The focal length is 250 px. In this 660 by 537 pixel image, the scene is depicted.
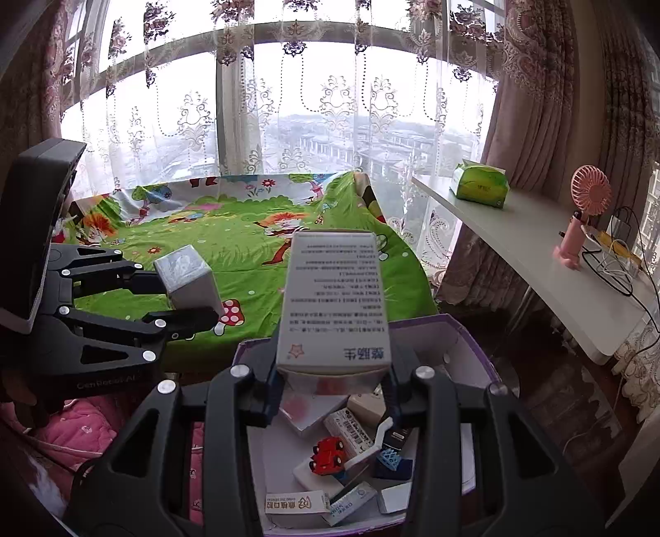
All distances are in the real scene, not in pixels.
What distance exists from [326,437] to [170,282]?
0.29 m

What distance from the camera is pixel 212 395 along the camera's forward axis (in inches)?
2.48

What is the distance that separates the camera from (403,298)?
1.255 feet

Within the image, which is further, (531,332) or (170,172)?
(531,332)

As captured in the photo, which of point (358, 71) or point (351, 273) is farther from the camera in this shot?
point (358, 71)

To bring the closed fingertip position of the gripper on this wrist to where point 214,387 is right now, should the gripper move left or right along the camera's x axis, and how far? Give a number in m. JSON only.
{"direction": "left", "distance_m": 0.039}

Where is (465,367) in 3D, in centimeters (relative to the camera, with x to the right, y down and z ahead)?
(19.1, 16.1, 30.8)

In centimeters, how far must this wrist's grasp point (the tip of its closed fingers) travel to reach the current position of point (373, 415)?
23.2

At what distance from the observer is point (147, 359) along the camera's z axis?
8.9cm

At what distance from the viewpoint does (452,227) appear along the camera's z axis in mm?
1004

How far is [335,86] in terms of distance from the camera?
2.269ft

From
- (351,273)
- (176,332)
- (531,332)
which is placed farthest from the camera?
(531,332)

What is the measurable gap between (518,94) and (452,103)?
0.26 m

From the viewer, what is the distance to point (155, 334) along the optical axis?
0.351ft

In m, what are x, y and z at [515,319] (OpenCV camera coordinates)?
(0.587, 0.204, 0.649)

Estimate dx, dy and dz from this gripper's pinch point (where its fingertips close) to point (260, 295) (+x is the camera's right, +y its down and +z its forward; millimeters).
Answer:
(-117, 24, 256)

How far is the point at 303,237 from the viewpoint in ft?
0.37

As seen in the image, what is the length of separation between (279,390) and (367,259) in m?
0.06

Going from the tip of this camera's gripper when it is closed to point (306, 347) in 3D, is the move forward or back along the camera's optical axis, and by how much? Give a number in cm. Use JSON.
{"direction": "back", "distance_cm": 4.7}

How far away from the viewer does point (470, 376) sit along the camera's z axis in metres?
0.29

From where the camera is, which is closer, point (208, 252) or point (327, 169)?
point (208, 252)

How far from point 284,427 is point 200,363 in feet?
0.49

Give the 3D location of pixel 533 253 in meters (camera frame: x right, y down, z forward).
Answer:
(0.348, -0.005, 0.344)

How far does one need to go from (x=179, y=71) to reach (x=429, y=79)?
82.5cm

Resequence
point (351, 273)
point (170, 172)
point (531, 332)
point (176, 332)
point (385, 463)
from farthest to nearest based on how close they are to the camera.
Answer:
point (531, 332) → point (170, 172) → point (385, 463) → point (176, 332) → point (351, 273)

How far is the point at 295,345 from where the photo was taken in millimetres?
82

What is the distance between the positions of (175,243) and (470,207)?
686 mm
